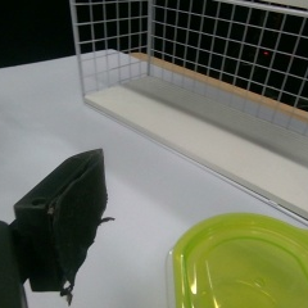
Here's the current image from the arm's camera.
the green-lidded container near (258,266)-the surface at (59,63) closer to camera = the green-lidded container near (258,266)
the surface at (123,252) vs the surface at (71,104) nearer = the surface at (123,252)
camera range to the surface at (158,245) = 25.1cm
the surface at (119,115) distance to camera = 42.2cm
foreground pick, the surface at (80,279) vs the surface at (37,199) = the surface at (37,199)
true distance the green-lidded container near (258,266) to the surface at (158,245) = 9.7cm
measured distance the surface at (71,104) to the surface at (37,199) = 43.0cm
